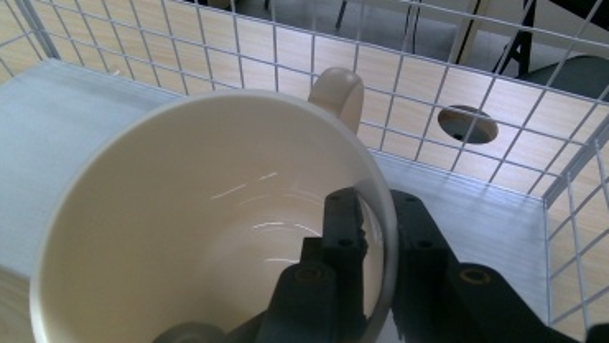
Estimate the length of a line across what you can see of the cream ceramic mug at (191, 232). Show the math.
Real size ~ 9.3 cm
Opposite edges: (44, 240), (395, 223)
Apparent size = sqrt((395 - 44)**2 + (240 - 223)**2) = 351 px
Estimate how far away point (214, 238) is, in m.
0.17
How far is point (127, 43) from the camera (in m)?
0.34
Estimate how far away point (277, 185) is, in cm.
17.4
